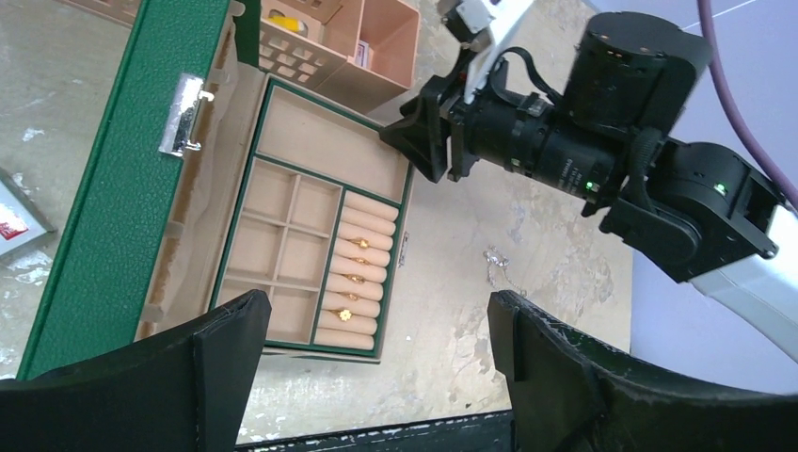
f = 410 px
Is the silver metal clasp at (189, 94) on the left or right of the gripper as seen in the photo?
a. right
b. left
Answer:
b
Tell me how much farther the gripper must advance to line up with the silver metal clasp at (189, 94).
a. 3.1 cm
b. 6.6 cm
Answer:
b
